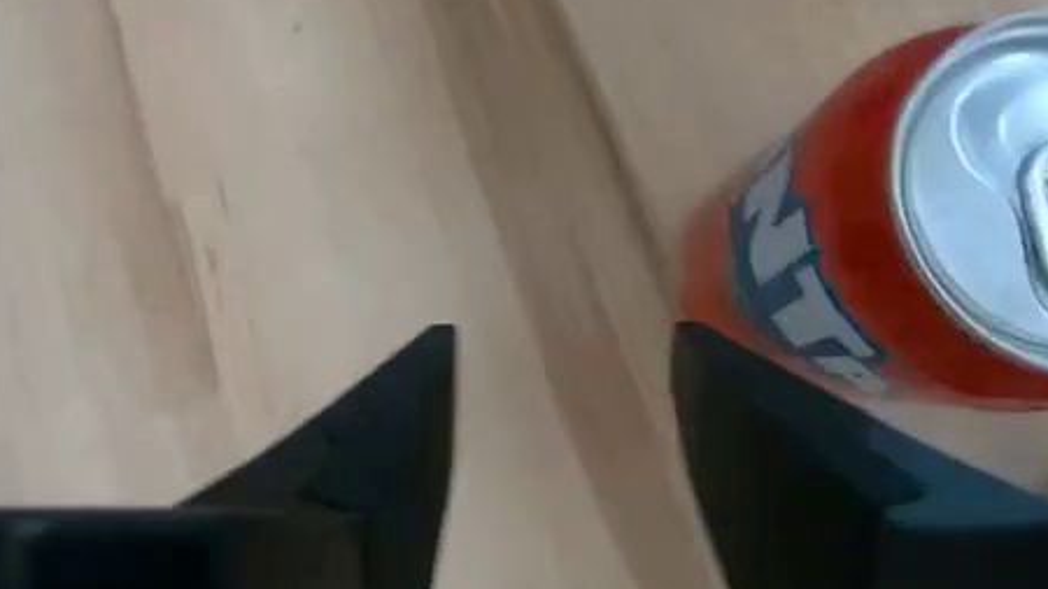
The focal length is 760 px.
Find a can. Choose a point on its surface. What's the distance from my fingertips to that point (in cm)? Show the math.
Where the fingertips would meet: at (579, 350), depth ≈ 10.9 cm
Can: at (976, 250), depth ≈ 11.6 cm
Ahead = object depth − fingertip depth = 11.6 − 10.9 = 0.7 cm
Right of the fingertips ≈ 6.3 cm
Down from the fingertips ≈ -1.4 cm
Straight-line distance = √(ahead² + right² + down²) = √(0.7² + 6.3² + (-1.4)²) = 6.5 cm
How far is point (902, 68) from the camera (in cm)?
12.8
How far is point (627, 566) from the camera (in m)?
0.257
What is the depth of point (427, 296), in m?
0.274
